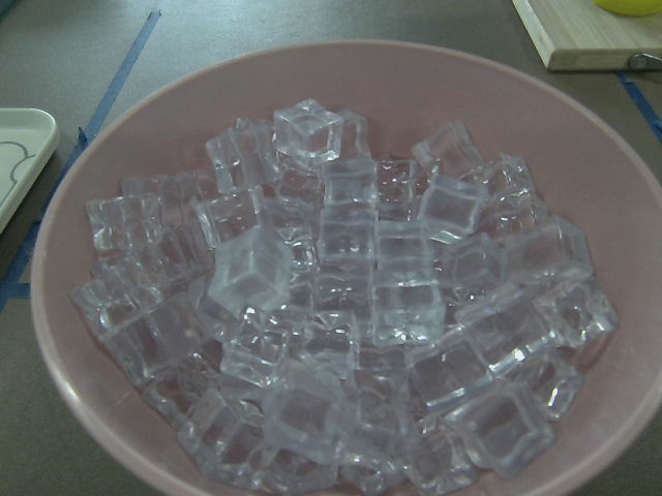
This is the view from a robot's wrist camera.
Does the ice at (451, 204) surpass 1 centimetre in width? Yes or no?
yes
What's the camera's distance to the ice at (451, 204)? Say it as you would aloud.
twenty centimetres
